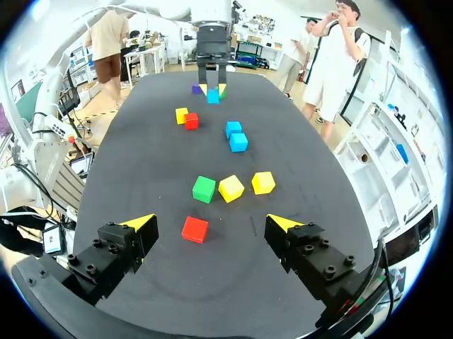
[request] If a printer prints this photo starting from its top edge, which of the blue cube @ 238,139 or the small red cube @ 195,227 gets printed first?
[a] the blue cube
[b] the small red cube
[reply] [a] the blue cube
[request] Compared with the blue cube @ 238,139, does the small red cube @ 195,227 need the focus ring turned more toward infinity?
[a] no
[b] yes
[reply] [a] no
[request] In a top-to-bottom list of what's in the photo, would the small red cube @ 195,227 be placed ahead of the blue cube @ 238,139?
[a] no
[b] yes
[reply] [a] no
